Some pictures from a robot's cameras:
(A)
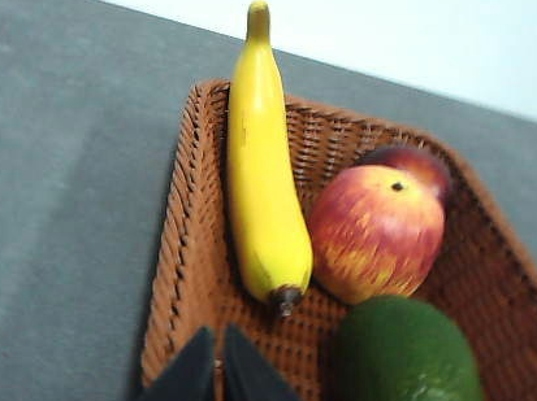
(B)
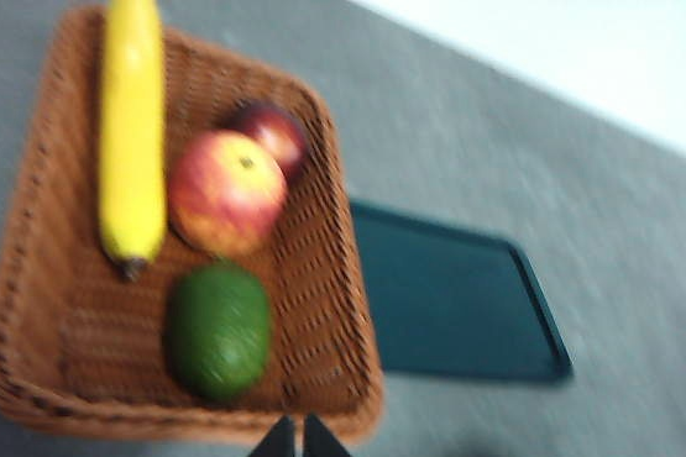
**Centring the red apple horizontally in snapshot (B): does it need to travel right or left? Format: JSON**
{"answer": "right"}

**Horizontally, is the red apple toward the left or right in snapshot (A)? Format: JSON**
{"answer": "right"}

